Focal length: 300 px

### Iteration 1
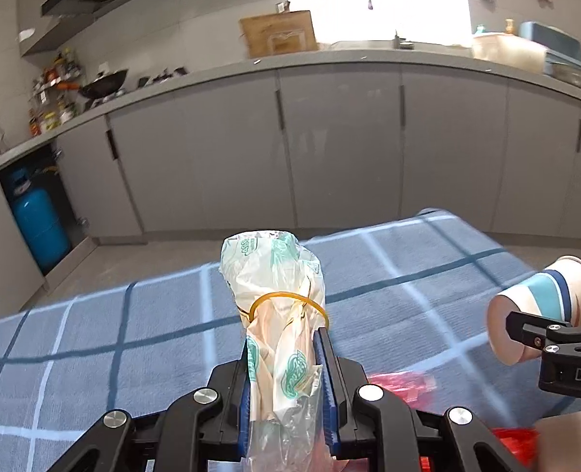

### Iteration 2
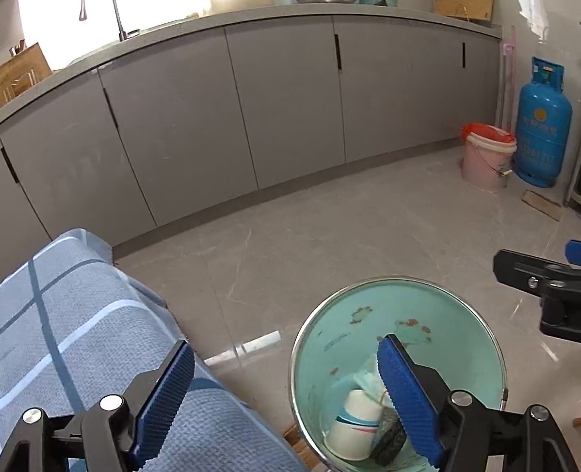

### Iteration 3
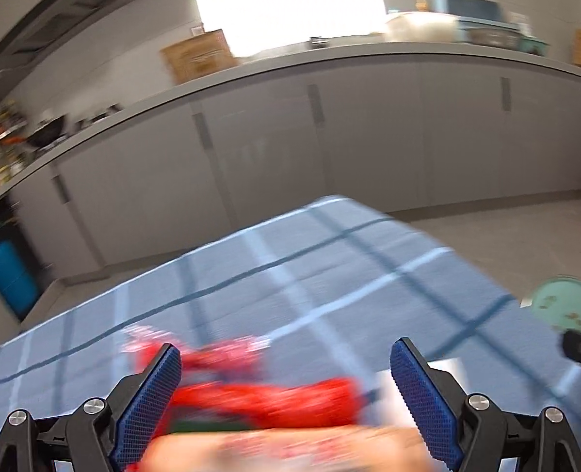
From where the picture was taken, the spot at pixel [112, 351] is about two hundred eighty-five millimetres away.
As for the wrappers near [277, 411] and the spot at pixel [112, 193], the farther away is the spot at pixel [112, 193].
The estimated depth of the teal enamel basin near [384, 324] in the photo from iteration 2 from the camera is three hundred sixty-one millimetres.
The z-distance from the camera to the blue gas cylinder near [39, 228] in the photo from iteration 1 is one thousand two hundred twenty-seven millimetres.
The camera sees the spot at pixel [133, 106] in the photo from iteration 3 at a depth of nine hundred ninety-seven millimetres.
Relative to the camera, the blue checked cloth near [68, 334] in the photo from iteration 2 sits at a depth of one hundred ninety-one millimetres.
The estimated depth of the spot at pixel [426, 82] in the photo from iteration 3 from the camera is nine hundred fifty millimetres.
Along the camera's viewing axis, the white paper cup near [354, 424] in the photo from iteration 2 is three hundred twenty-six millimetres out.
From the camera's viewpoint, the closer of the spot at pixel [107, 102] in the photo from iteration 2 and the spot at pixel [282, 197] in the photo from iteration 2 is the spot at pixel [107, 102] in the photo from iteration 2.
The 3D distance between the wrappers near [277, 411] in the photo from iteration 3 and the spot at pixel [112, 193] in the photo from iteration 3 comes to one thousand three hundred forty-seven millimetres.
